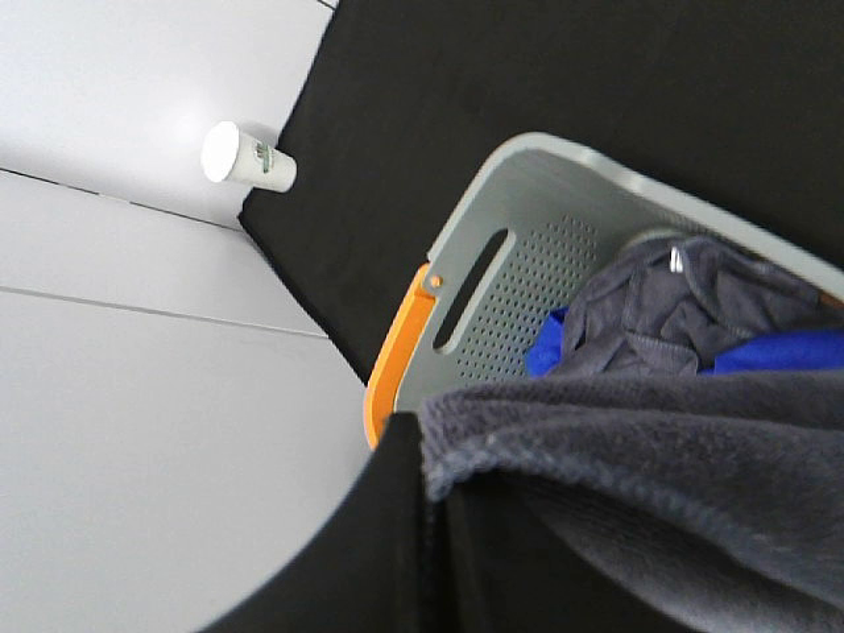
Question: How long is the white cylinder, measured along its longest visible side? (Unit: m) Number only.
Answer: 0.142

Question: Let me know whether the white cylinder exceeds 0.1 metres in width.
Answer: no

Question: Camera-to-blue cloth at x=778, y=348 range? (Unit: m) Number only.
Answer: 0.419

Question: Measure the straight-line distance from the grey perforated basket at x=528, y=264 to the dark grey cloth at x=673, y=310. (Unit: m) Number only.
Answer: 0.112

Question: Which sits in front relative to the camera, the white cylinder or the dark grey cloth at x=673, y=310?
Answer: dark grey cloth

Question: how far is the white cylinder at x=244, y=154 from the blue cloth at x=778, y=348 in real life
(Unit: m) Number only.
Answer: 0.773

